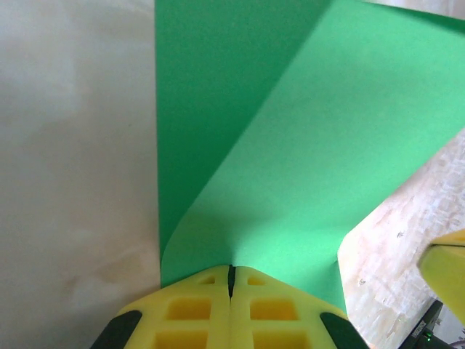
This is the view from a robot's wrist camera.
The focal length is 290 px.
**How far forward of the tool tip is the paper near x=290, y=146, along the tool axis?**
1.4 centimetres.

**In this picture, the paper near x=290, y=146 is left of the gripper or right?**
Right.

**wrist cam: the paper near x=290, y=146 above or below the jaws' center line, how far**
4.2 centimetres up.

